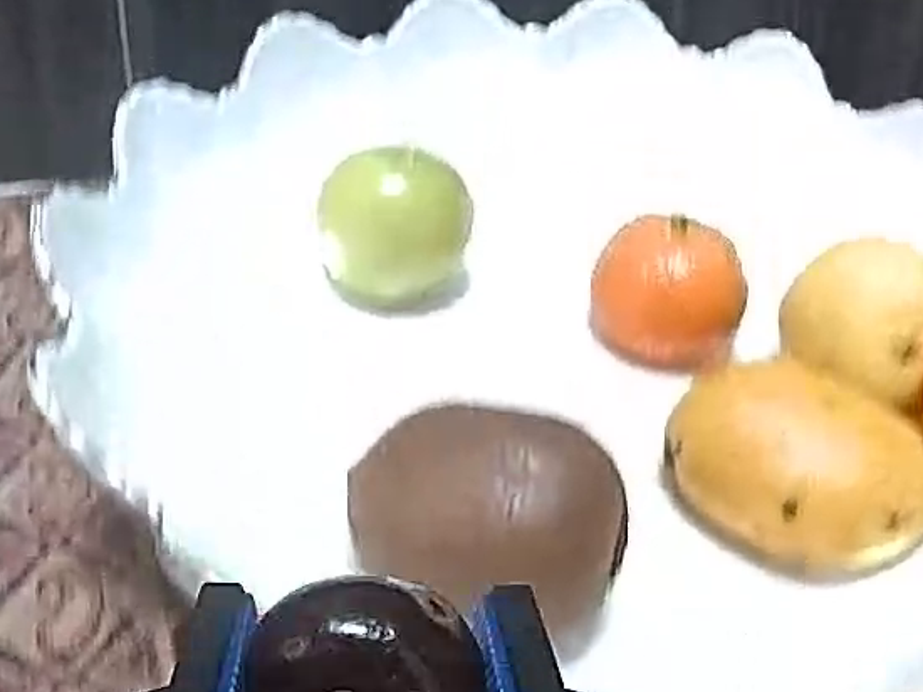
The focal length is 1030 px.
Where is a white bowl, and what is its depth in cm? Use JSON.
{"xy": [193, 150], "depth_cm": 30.7}
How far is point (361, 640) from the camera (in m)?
0.10
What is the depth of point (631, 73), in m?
0.35
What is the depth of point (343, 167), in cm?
30.1
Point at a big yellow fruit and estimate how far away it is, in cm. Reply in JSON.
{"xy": [808, 459], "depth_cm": 22.8}
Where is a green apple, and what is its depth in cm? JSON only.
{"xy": [393, 227], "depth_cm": 29.6}
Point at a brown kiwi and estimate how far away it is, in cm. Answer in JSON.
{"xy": [489, 509], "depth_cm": 20.3}
